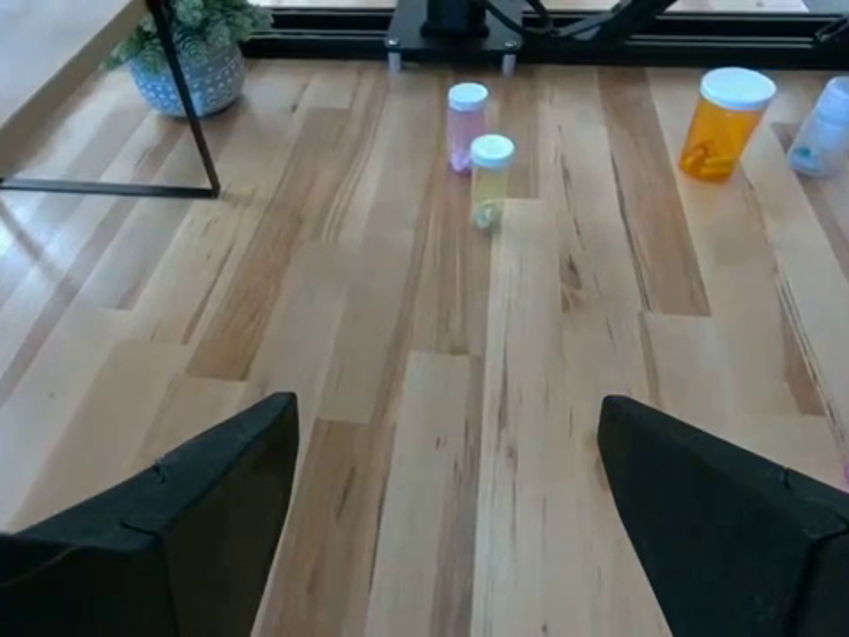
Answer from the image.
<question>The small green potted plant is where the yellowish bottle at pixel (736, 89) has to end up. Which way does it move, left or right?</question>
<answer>left</answer>
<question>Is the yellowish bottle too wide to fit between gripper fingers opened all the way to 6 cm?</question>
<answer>no</answer>
